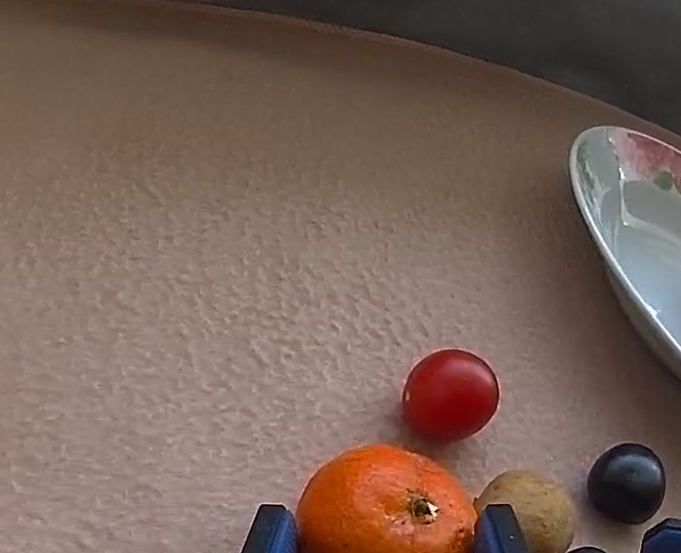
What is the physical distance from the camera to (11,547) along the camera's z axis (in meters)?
0.110

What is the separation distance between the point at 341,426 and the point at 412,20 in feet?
0.665

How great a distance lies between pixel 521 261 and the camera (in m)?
0.229

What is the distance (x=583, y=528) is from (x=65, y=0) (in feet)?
0.941

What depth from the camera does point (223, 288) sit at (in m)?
0.175

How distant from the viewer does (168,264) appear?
0.574 ft

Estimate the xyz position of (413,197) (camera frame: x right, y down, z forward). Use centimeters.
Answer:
(2.7, -3.0, 23.2)

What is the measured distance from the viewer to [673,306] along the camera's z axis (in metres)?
0.241

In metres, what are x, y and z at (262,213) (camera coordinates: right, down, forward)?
(-0.025, -0.020, 0.201)

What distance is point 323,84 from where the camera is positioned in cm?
26.3

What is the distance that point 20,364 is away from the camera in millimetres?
139

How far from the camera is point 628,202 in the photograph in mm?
268

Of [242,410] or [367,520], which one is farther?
[242,410]

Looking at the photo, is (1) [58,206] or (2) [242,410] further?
(1) [58,206]

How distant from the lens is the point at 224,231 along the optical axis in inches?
7.50

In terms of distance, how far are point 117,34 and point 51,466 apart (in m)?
0.189

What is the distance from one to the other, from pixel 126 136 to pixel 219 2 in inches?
3.70

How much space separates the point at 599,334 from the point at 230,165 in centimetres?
14.5

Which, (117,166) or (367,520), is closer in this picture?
(367,520)

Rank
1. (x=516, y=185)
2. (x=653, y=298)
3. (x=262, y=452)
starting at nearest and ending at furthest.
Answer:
(x=262, y=452) < (x=653, y=298) < (x=516, y=185)

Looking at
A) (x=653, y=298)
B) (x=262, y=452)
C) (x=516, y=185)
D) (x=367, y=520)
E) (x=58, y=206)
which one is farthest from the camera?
(x=516, y=185)

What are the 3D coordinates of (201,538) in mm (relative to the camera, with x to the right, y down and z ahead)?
(-31, 56, 126)

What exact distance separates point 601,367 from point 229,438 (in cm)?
13.3
